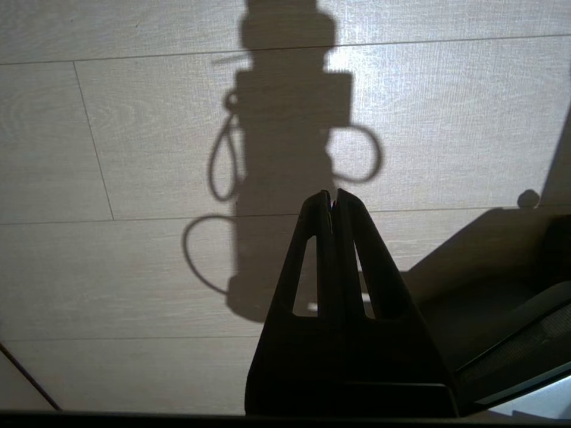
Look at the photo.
Operator: The point at (55, 124) and the point at (215, 374): which of them is farther from the lens?
Robot: The point at (215, 374).
Operator: Depth reading at the point at (518, 156)?
Robot: Roughly 45.1 cm.
Operator: Between the point at (464, 246) and the point at (570, 308), which is further from where the shot was taken?
Robot: The point at (464, 246).
Operator: Estimate the distance that separates the point at (238, 309) and the point at (464, 246).
Robot: Roughly 32.1 cm.
Operator: Which of the point at (520, 47) and the point at (238, 309) is the camera farther from?
Robot: The point at (238, 309).
Operator: Compute the norm of the vector from the point at (570, 308) to the point at (55, 124).
Robot: Roughly 55.8 cm.
